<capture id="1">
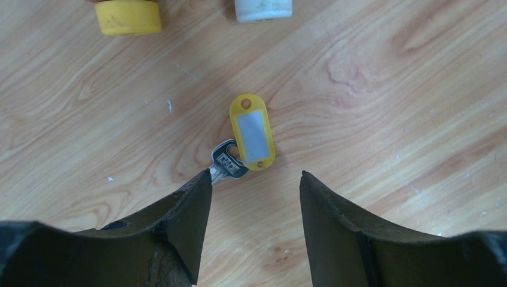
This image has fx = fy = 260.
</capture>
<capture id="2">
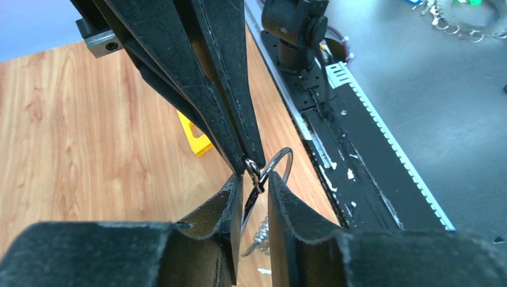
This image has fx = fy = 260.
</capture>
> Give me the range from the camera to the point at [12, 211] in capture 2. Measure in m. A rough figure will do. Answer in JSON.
{"answer_m": 0.39}
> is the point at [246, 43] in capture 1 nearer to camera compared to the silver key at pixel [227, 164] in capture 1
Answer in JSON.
{"answer": true}
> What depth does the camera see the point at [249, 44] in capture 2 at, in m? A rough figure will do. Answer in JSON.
{"answer_m": 0.51}
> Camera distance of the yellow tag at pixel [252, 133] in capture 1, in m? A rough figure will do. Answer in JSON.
{"answer_m": 0.16}
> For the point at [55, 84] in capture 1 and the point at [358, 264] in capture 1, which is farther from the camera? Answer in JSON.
{"answer": "point at [55, 84] in capture 1"}
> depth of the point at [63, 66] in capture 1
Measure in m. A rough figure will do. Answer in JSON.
{"answer_m": 0.14}
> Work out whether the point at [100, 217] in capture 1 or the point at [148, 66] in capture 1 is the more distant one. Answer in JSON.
{"answer": "point at [100, 217] in capture 1"}
